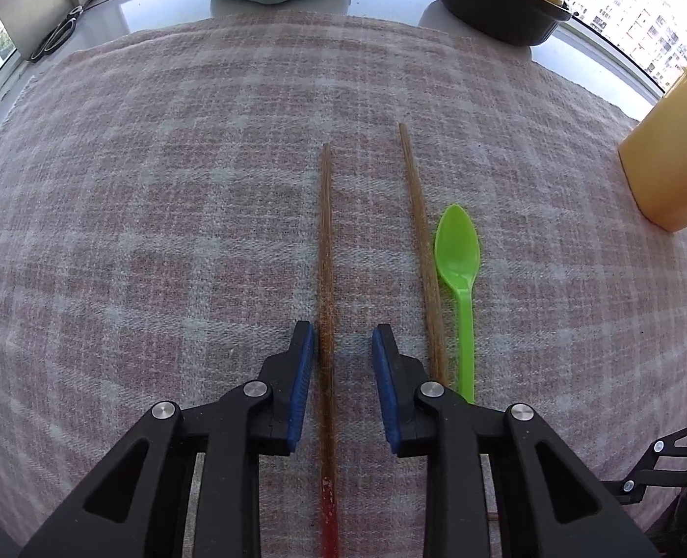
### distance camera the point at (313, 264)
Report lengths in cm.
13.6cm.

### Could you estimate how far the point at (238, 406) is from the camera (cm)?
Maybe 7.0cm.

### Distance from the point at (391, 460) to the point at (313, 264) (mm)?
They're about 97mm apart.

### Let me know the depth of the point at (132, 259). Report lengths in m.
About 0.126m.

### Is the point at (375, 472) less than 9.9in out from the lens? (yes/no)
yes

